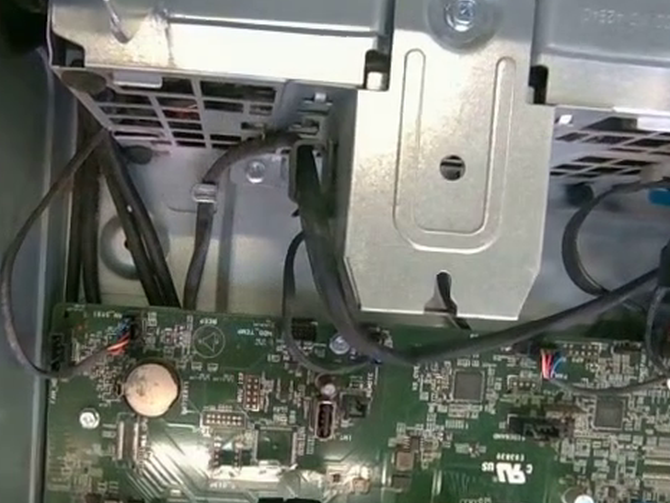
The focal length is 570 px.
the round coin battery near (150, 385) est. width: 0.8 in.
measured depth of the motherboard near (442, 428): 8.9 in.
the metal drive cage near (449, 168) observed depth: 5.4 in.
